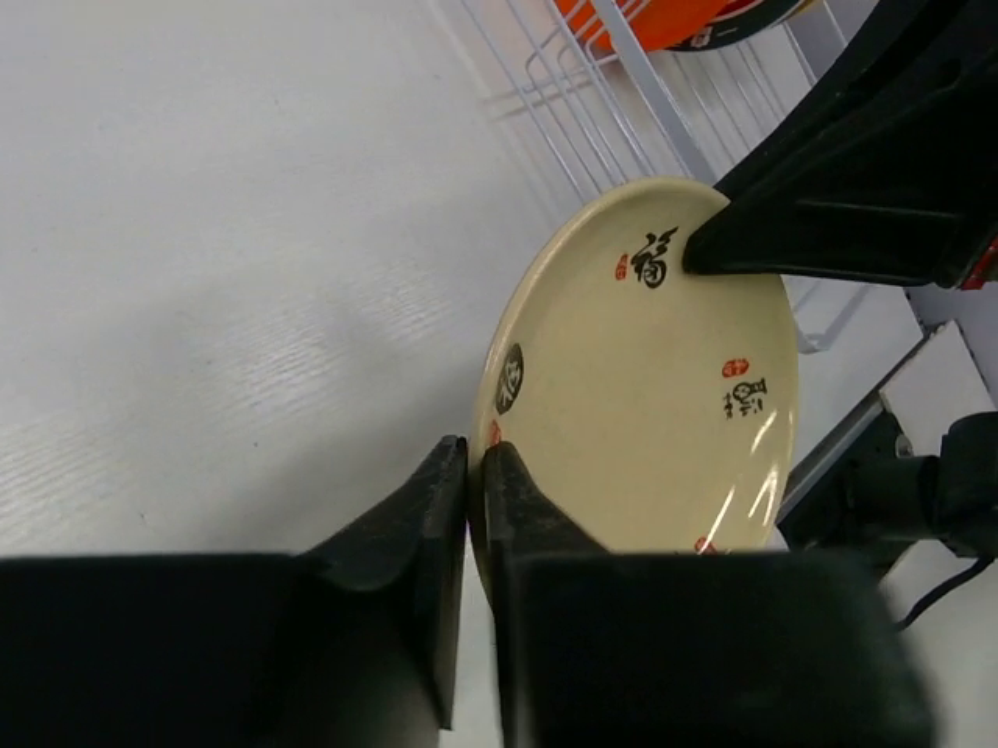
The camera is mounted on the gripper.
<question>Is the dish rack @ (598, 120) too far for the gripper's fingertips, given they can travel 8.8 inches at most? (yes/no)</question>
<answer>yes</answer>
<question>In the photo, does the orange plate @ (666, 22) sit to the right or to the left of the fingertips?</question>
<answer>right</answer>
